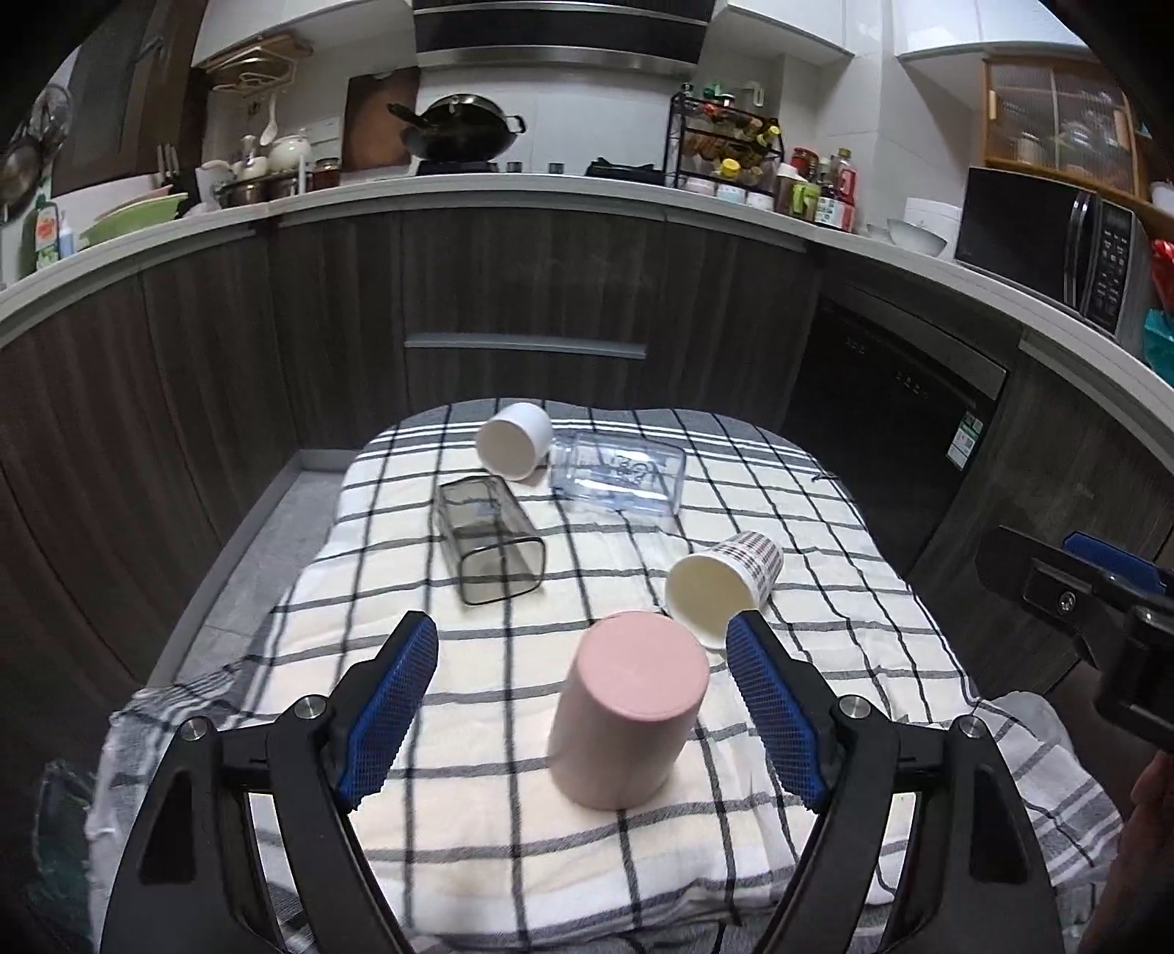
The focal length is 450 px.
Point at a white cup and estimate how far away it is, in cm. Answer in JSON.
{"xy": [515, 439], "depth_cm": 43.6}
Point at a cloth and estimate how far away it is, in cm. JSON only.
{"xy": [483, 859], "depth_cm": 17.8}
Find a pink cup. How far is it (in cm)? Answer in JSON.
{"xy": [633, 690], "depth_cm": 16.8}
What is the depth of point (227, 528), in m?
0.838
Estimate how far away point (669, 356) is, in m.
1.062
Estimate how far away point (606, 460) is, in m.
0.413
